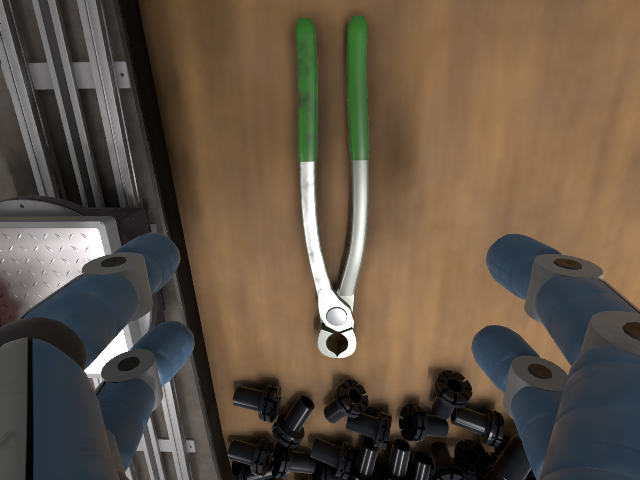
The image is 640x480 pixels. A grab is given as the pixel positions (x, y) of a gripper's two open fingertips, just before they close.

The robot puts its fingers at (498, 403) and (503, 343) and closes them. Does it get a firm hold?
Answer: No

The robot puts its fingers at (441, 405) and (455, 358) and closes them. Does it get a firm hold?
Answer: Yes

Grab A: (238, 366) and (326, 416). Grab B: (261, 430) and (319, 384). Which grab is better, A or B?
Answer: B

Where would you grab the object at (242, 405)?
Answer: [[225, 384], [313, 431]]

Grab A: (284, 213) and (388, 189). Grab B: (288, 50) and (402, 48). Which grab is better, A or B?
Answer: A

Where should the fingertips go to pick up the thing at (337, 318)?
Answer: [[284, 209], [385, 209]]

